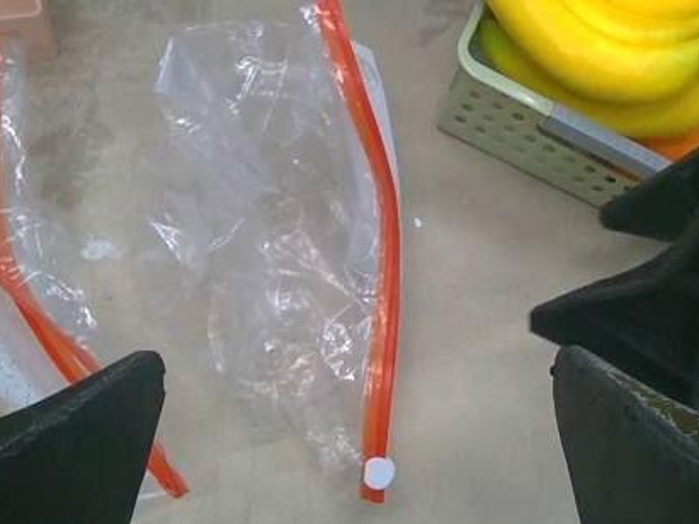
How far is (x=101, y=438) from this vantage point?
0.383 ft

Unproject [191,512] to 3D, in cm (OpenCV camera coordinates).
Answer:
(-8.1, 13.0, 34.9)

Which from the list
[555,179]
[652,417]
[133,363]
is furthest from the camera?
[555,179]

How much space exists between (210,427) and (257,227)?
120mm

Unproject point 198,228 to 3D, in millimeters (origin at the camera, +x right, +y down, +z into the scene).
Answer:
(-90, -20, 400)

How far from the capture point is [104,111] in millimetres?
416

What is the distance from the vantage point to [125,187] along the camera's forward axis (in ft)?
1.316

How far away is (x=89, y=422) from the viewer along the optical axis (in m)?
0.112

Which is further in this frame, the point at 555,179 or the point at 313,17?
the point at 555,179

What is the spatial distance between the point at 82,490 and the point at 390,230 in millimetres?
262

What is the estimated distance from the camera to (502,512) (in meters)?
0.373

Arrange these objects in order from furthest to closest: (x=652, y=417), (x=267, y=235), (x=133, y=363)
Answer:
(x=267, y=235)
(x=133, y=363)
(x=652, y=417)

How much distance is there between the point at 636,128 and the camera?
376mm

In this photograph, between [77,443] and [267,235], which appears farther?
[267,235]

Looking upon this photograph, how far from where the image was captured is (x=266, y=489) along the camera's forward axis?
14.09 inches

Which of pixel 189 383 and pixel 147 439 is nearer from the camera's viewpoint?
pixel 147 439

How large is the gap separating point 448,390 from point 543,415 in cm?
6.1

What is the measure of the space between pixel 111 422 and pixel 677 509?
94 mm

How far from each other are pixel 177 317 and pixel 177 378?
3.5 cm

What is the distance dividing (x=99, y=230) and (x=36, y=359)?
7.9cm

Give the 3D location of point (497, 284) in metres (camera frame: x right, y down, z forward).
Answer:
(0.095, 0.015, 0.420)

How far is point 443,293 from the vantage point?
41.2cm

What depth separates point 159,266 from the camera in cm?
38.9
